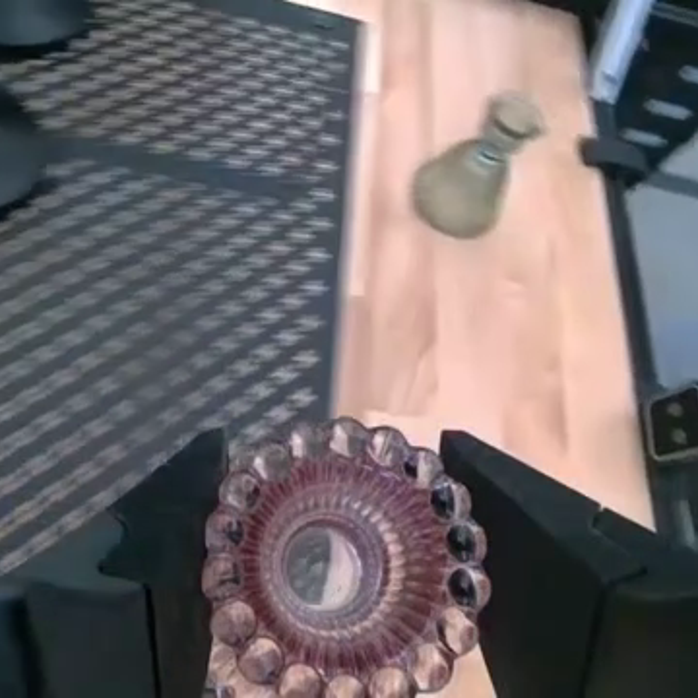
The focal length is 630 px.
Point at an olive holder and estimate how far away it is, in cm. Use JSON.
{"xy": [475, 173], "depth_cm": 43.4}
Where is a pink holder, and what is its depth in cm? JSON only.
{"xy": [332, 559], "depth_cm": 8.6}
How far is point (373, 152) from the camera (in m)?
0.479
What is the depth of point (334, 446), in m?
0.089
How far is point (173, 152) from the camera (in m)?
0.273
